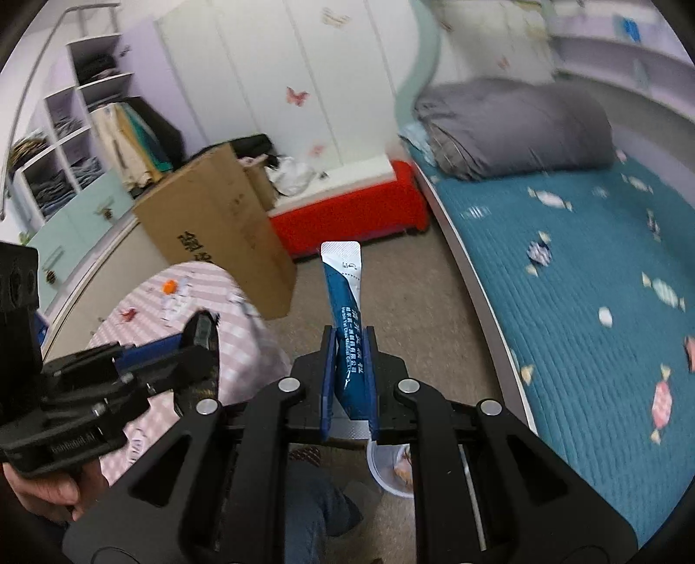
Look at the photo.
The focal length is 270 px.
Query: Please determine how far apart the surface at <281, 123> and the surface at <504, 307> are.
Result: About 143.7 cm.
Query: Find the depth of the surface at <182, 193>.
Result: About 85.2 cm.
Query: How long would a straight line from the surface at <182, 193> to the surface at <183, 100> be?
Result: About 82.8 cm.
Query: How much distance separates the camera from the surface at <169, 217>?
Result: About 91.7 cm.
Query: Depth of the surface at <299, 103> from the viewer?
Result: About 127.6 cm.
Query: Please report the distance between the lens and the surface at <281, 123>.
Result: About 134.8 cm.
Query: please estimate depth for the surface at <322, 426>
Result: About 6.5 cm.
